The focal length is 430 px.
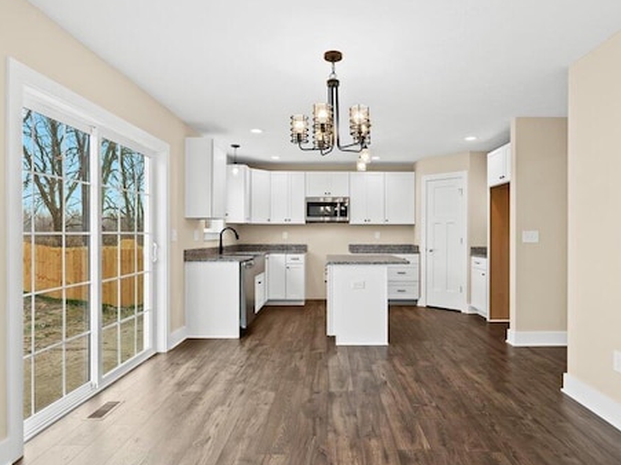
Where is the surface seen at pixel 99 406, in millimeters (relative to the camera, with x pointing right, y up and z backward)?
(-1437, -1197, -3062)

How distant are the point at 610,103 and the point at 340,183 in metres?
4.90

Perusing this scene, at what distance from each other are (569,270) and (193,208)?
12.5 ft

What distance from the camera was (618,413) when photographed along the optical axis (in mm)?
2545

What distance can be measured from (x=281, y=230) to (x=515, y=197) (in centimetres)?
420

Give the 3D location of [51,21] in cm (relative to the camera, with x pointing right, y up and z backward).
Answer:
(-151, 124, -264)

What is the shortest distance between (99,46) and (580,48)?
324cm

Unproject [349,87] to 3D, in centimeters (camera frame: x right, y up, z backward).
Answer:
(34, 125, -372)

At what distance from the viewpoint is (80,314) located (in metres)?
3.20

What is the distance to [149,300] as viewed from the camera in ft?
14.3

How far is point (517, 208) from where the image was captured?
4.45 meters

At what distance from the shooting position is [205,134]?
553cm

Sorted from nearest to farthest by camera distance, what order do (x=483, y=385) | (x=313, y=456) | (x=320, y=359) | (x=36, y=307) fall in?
1. (x=313, y=456)
2. (x=36, y=307)
3. (x=483, y=385)
4. (x=320, y=359)

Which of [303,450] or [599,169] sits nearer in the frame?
[303,450]

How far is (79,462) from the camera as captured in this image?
7.50 feet

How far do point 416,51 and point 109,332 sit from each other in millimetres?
3179

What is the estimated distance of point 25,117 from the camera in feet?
8.64

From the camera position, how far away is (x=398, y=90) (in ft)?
12.3

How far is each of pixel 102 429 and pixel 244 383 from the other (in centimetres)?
107

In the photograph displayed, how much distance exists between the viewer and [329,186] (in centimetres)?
737

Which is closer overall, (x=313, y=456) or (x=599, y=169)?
(x=313, y=456)

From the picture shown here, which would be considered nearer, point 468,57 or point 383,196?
point 468,57

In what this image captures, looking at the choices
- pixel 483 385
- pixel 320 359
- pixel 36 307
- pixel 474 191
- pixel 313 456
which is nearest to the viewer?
pixel 313 456
